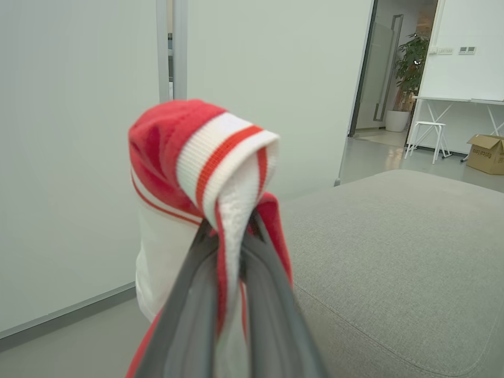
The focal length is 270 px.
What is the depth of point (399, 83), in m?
4.304
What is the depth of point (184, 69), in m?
0.753
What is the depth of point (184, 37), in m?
0.724
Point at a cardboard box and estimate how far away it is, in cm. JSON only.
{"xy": [494, 153], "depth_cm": 242.5}
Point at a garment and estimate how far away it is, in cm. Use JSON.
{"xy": [202, 152], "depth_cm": 7.2}
